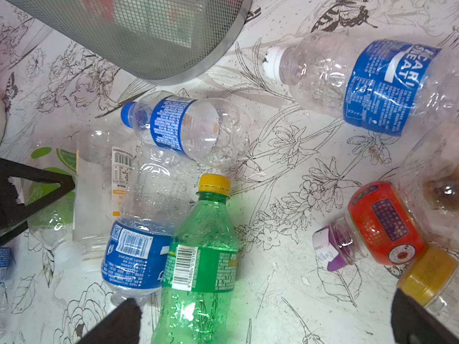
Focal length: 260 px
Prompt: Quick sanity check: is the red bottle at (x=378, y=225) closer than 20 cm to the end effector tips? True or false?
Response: true

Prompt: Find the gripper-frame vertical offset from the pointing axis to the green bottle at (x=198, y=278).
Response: down 7.8 cm

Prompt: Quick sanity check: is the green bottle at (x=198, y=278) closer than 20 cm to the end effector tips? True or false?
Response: true

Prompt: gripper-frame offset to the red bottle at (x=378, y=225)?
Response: right 7.3 cm; down 2.1 cm; forward 7.4 cm

